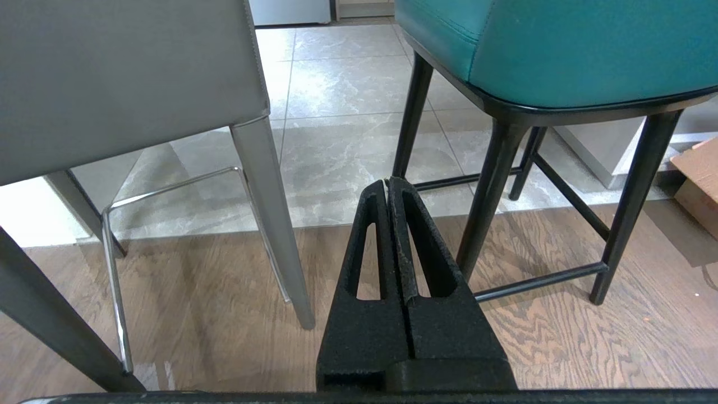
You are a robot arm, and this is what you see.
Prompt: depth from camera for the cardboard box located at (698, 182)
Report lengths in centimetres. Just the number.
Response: 86.2

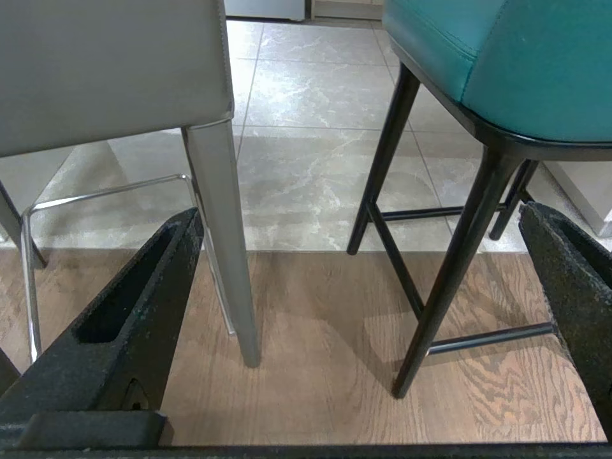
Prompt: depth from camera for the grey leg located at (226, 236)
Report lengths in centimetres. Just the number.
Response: 53.3

